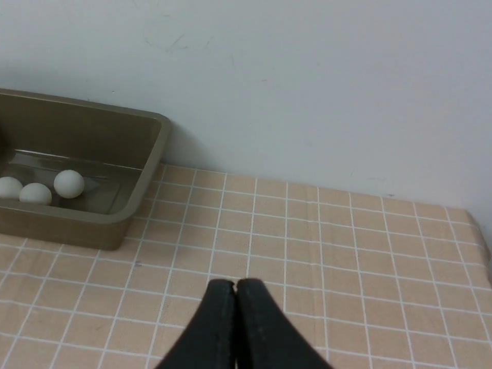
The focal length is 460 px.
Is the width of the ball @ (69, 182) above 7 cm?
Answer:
Nope
